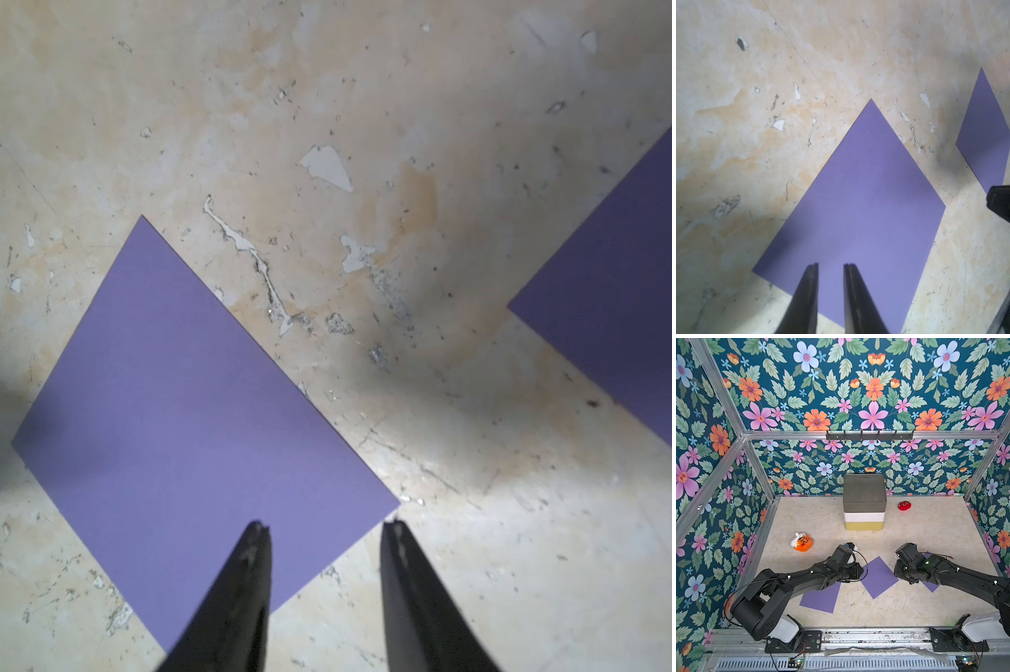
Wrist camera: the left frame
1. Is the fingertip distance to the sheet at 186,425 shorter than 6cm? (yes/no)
no
